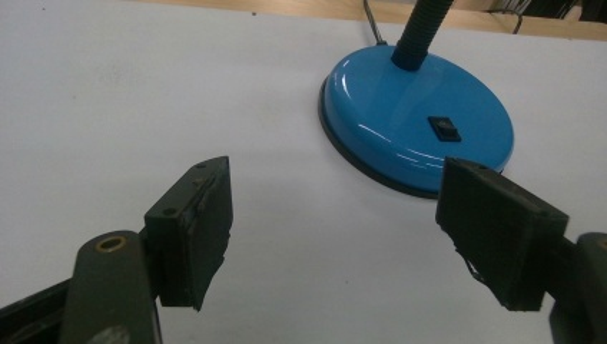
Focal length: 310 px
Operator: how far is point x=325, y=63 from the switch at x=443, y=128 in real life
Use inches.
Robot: About 4.7 inches
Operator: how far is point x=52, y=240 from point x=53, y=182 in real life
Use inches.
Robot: About 1.3 inches
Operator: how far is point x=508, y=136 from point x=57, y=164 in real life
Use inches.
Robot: About 10.8 inches
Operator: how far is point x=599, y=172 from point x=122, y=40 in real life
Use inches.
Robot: About 15.2 inches
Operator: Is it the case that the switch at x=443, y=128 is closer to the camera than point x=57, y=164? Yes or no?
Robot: No
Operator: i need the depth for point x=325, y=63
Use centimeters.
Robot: About 26.8 centimeters
